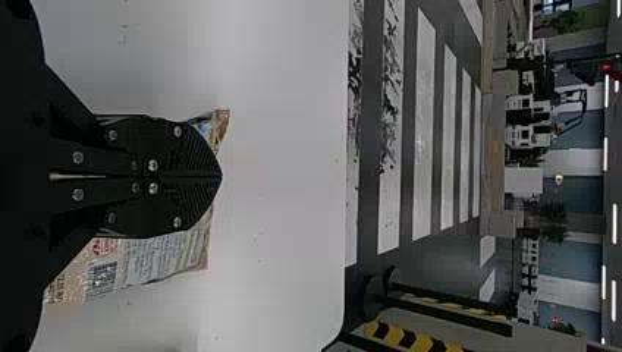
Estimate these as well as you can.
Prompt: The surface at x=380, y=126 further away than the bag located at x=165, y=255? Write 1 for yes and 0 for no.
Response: 1

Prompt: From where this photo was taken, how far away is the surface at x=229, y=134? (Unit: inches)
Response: 15.1 inches

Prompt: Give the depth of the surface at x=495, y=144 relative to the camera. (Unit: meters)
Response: 6.377 meters

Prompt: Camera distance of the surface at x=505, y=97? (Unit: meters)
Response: 6.999 meters

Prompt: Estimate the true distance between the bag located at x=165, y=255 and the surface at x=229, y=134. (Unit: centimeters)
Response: 16.6 centimeters

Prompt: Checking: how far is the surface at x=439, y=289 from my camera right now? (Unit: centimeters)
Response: 376.8 centimeters

